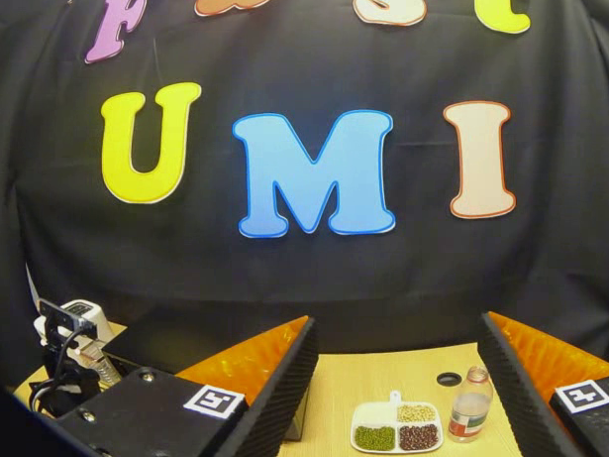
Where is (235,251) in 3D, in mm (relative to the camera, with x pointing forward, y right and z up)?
(709, -159, -60)

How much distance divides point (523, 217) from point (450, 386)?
18.73 inches

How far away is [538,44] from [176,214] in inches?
41.29

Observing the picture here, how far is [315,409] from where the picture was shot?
1.782 feet

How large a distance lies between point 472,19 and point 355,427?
1.064 m

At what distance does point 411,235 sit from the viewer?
661 mm

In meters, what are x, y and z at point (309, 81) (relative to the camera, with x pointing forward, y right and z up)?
(0.621, -0.005, 0.354)

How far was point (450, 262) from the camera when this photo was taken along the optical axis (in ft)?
2.166

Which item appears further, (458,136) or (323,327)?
(323,327)

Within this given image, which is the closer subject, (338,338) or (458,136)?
(458,136)

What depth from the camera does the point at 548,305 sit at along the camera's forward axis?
61.7 centimetres

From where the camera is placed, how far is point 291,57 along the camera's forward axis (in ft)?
2.013

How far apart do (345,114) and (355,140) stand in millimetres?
67

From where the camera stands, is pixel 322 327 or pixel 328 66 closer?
pixel 328 66

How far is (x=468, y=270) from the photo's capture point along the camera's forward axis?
0.658 m

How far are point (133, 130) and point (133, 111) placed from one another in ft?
0.176

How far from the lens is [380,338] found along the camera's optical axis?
0.709 m

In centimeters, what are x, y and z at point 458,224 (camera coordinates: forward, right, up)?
(64.4, 33.9, 0.4)

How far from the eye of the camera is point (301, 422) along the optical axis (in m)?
0.502

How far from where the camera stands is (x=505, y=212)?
24.62 inches

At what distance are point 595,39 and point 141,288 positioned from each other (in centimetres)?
148.2
